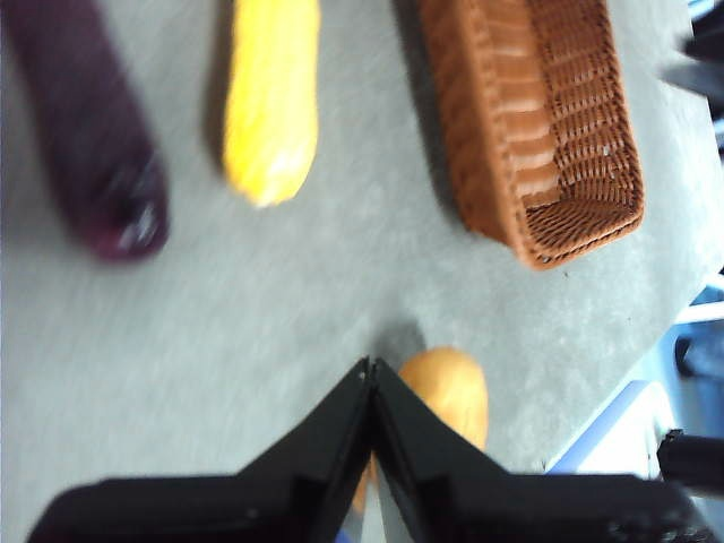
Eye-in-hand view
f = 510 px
How far is it, along the gripper's heading, from the fingertips to the wide reddish-brown woven wicker basket at (546,181)?
[1] 137.2 centimetres
[2] 67.1 centimetres
[3] 280.6 centimetres
[4] 32.8 centimetres
=> 4
Project the fingertip-to-dark purple eggplant at (106,178) vector onto the approach axis: how long is it?
[1] 7.9 centimetres
[2] 2.1 centimetres
[3] 15.5 centimetres
[4] 4.1 centimetres
=> 1
Camera view: the wide reddish-brown woven wicker basket at (546,181) left or right of the gripper?
[1] right
[2] left
=> 1
